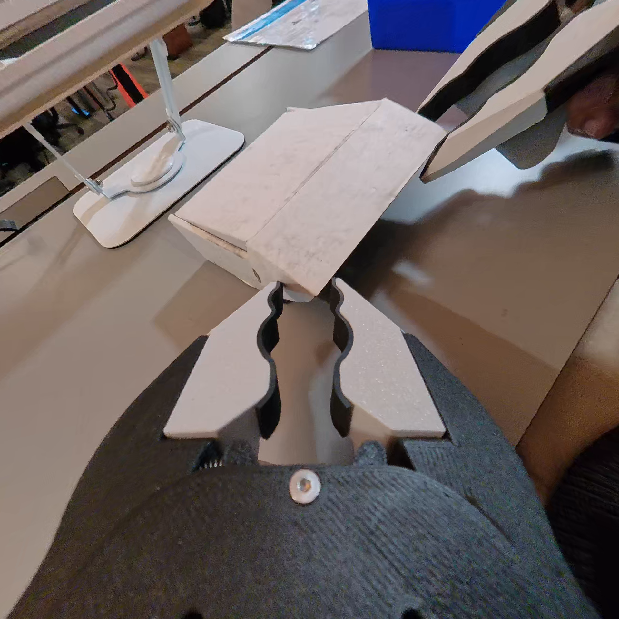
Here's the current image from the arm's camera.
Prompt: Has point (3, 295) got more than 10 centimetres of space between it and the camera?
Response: Yes

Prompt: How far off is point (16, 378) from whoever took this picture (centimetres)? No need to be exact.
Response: Depth: 24 centimetres.

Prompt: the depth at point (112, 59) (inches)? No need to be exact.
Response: 8 inches from the camera.

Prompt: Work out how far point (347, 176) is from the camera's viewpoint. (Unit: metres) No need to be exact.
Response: Around 0.16 metres.

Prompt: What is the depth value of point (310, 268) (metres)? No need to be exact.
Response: Its depth is about 0.14 metres.

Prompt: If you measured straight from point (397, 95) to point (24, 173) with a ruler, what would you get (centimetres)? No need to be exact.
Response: Approximately 366 centimetres.

